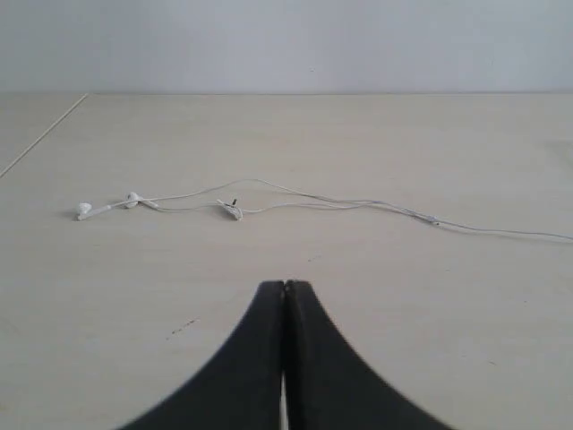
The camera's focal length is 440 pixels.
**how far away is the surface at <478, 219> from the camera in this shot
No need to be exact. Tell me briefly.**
Roughly 42 centimetres.

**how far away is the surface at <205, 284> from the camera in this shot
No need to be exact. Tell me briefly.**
Roughly 36 centimetres.

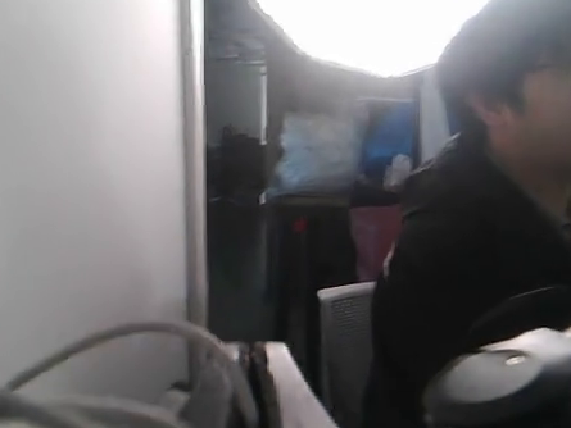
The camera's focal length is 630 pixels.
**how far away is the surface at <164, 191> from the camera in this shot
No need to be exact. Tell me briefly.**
Roughly 131 centimetres.

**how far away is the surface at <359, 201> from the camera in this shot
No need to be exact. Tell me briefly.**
Roughly 353 centimetres.

